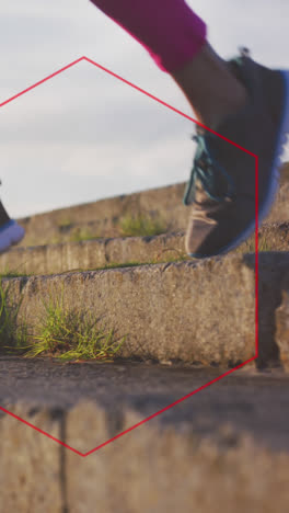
**If I'm looking through this camera, how far away is the grass tuft growing between stone near <72, 335>, in centimeters? Round it.**
108 cm

